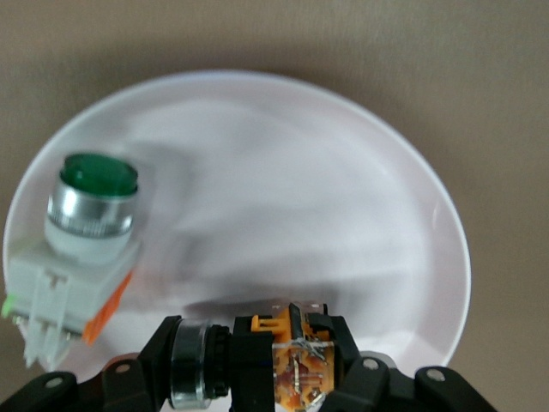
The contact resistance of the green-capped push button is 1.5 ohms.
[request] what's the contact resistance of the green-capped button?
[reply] 1.5 ohms
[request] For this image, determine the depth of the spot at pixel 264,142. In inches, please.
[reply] 5.0 in.
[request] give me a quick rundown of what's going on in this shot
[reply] A gripper is holding a part with a metal ring and a clear orange housing over a pale round plate. Another component sits on the left side of the plate, and the rest of the plate looks empty. The surface underneath is plain brownish.
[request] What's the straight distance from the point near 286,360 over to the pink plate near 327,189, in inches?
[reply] 2.8 in.
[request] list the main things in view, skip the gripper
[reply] plate, green-topped push button, part with clear orange housing
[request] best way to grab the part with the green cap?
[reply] grip the white body by its sides, don't press the cap
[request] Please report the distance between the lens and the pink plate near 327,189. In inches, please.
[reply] 5.3 in.
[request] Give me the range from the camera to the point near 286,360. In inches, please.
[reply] 5.2 in.
